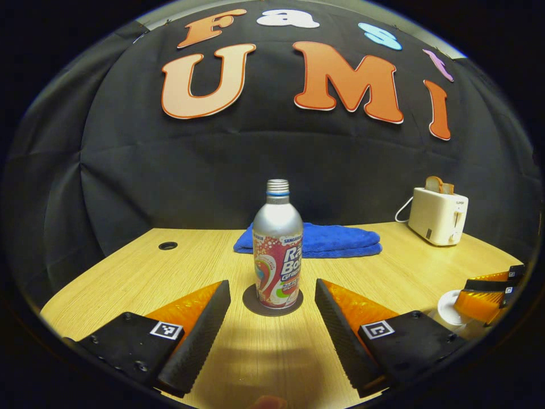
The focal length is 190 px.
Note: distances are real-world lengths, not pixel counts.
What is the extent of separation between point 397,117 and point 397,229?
43.9 centimetres

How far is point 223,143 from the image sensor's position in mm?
469

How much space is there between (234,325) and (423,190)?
0.647 m

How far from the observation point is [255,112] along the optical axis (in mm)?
446

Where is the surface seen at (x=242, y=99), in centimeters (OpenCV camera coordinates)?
(-8.2, -33.8, 42.8)

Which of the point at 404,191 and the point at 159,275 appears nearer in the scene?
the point at 159,275

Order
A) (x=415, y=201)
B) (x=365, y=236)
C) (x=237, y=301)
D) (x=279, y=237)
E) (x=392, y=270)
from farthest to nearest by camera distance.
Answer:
(x=415, y=201) → (x=365, y=236) → (x=392, y=270) → (x=237, y=301) → (x=279, y=237)

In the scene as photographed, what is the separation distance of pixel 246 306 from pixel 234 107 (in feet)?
1.725

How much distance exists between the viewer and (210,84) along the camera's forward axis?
1.333 ft

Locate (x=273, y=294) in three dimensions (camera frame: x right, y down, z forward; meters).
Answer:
(0.002, 0.134, 0.212)

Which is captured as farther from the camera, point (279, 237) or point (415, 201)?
point (415, 201)

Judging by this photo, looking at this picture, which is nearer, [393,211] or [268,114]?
[268,114]

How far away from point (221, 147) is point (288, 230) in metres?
0.389

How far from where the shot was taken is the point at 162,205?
1.694 ft

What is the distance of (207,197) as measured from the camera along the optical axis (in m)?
0.524

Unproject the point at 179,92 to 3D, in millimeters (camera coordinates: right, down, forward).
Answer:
(-281, -392, 401)

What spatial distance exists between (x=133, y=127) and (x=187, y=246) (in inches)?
18.86

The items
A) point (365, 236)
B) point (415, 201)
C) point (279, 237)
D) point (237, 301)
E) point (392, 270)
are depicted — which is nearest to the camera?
point (279, 237)

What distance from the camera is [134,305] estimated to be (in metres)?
0.182

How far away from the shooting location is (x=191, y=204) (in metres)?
0.526

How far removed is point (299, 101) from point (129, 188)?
622mm

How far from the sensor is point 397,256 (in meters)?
0.349

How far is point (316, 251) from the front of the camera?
39.1 cm
